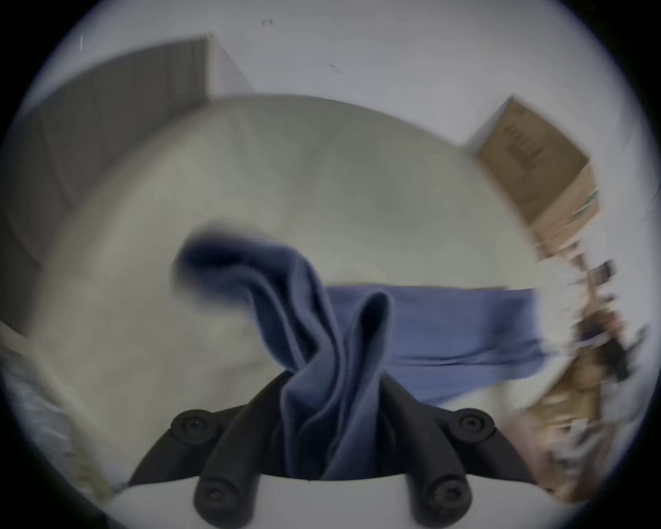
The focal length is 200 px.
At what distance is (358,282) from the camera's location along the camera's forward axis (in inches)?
9.25

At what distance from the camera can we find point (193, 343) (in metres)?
0.148

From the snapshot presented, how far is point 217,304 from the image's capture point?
17.5cm

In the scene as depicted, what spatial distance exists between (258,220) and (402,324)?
22.3cm

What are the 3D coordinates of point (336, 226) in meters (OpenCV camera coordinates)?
(0.008, -0.054, 0.270)

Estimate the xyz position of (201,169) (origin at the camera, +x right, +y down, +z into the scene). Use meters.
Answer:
(-0.218, -0.161, 0.258)

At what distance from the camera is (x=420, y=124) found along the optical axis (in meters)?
0.782

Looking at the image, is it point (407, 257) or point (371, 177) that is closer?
point (407, 257)

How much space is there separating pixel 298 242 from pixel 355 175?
0.664 ft

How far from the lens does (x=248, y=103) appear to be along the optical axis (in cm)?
46.4

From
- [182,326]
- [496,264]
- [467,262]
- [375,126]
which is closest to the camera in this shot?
[182,326]

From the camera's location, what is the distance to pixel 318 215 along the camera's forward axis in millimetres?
269

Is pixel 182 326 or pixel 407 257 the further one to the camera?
pixel 407 257

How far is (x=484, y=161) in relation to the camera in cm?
79.7

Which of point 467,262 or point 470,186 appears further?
point 470,186

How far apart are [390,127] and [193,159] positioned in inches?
28.02

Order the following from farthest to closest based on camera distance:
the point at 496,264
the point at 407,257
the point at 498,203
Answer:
the point at 498,203 > the point at 496,264 > the point at 407,257

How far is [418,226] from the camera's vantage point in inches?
13.13

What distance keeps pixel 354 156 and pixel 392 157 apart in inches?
5.43

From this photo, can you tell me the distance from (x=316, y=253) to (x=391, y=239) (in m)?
0.126

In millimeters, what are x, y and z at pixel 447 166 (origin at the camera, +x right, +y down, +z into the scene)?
(453, -386, 611)

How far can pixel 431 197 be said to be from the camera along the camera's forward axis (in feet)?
1.344

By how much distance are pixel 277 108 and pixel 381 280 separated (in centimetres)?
60.2
